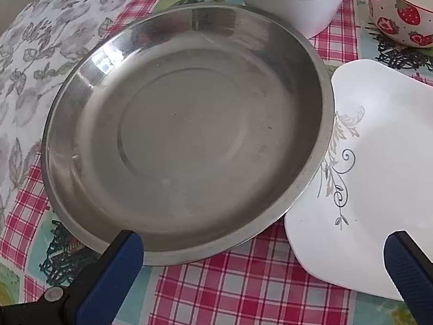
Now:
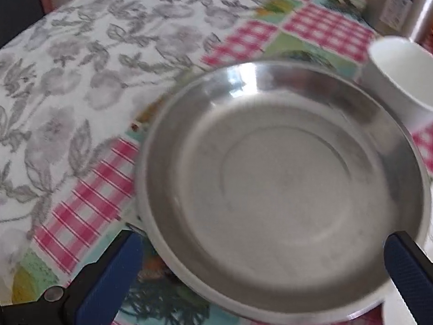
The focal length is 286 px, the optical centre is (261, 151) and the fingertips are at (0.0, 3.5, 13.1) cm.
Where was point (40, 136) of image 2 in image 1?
out of view
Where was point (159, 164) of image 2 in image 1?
[62, 152]
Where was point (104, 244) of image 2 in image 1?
[42, 235]
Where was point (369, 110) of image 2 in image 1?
[243, 23]
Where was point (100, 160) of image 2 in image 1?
[30, 166]
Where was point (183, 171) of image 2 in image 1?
[85, 149]
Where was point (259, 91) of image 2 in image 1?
[140, 51]
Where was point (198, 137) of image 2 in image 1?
[94, 114]
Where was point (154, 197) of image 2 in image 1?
[58, 182]
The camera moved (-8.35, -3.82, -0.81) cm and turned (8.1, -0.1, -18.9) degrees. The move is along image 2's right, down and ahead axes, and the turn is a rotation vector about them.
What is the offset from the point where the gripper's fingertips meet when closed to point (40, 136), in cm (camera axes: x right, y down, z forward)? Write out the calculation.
In image 1: out of view, so can't triangulate
Estimated depth ~ 22.5 cm
Right of the camera ~ -22.4 cm
Down from the camera ~ -1.5 cm
From the fingertips = (right, down, depth) - fingertips = (-22.4, -1.5, 22.5) - (0.0, 3.5, 13.1) = (-22.4, -5.0, 9.4) cm
Between the fingers? no
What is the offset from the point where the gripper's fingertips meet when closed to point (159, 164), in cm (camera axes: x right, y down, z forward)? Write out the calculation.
In image 1: (62, 152)
Lens distortion: too large to triangulate
Estimated depth ~ 20.7 cm
Right of the camera ~ -7.8 cm
Down from the camera ~ 1.0 cm
From the fingertips = (right, down, depth) - fingertips = (-7.8, 1.0, 20.7) - (0.0, 3.5, 13.1) = (-7.8, -2.5, 7.6) cm
Between the fingers? no
